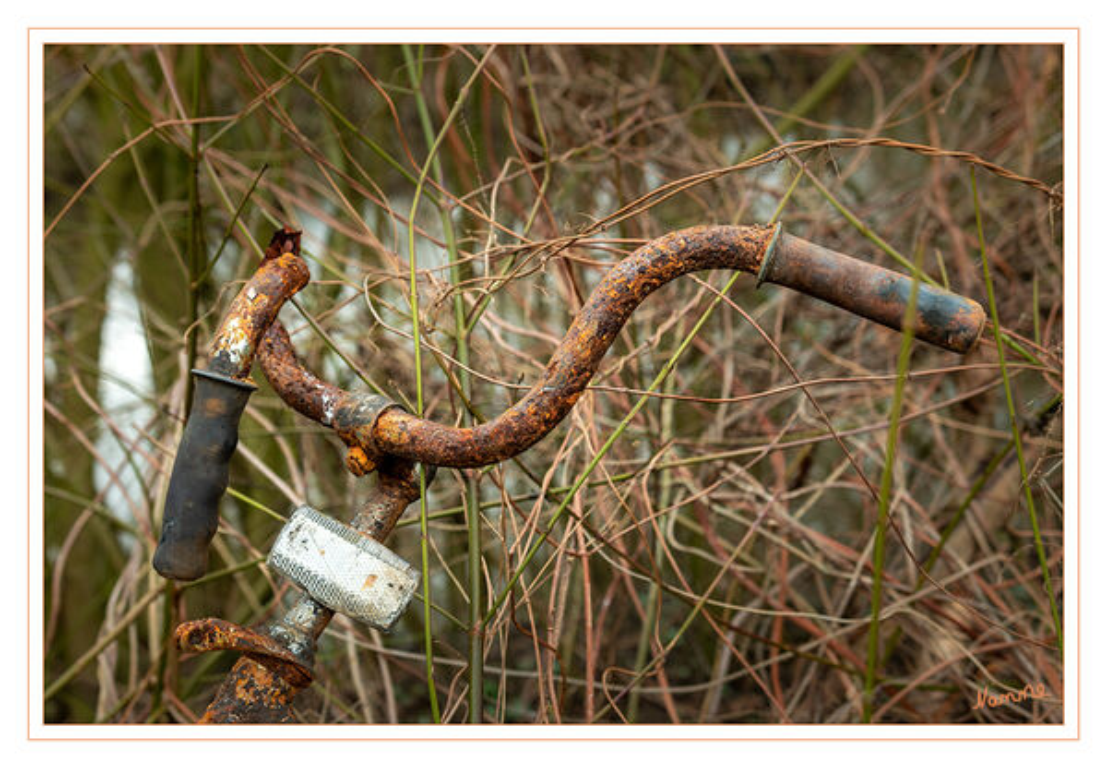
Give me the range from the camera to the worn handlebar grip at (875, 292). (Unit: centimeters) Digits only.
68
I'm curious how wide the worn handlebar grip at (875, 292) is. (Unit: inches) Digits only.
1
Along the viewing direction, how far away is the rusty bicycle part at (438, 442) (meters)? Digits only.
0.70
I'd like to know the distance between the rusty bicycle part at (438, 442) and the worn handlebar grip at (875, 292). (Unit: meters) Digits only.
0.25
